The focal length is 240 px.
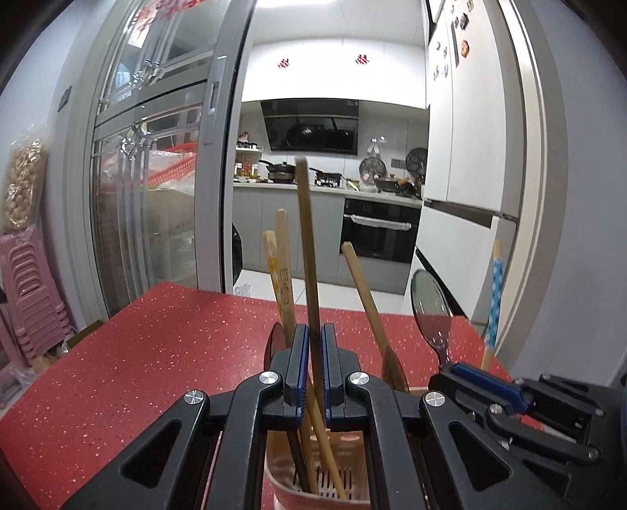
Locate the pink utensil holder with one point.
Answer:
(282,485)

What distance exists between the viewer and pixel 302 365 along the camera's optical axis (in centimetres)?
8.6

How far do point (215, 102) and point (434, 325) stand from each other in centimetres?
54.4

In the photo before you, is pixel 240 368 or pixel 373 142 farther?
pixel 373 142

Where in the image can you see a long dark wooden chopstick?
(307, 243)

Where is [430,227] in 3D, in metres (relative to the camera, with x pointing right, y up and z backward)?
(0.535, 0.192, -1.041)

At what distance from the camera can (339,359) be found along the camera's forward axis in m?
0.092

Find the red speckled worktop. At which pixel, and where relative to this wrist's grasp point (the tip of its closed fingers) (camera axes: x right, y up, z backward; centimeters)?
(137, 353), offset (-27.9, -9.9, -15.5)

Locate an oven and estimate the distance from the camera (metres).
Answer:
(378, 232), 1.792 metres

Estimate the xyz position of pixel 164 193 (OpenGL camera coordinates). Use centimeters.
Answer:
(-44.0, 21.5, -57.7)

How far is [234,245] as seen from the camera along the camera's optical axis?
0.910 m

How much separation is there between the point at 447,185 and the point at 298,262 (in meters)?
1.399

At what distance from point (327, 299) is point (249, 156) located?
161.0 cm

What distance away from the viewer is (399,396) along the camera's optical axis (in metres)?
0.071

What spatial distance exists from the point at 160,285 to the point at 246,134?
2.241 metres

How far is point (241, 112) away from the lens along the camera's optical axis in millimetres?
2047

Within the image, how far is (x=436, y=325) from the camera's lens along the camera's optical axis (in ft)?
0.421

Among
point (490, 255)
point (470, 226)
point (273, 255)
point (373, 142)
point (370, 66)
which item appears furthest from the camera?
point (373, 142)

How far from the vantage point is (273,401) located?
0.071 m

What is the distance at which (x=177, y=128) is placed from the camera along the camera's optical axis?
1.472 ft

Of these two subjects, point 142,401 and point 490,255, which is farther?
point 490,255
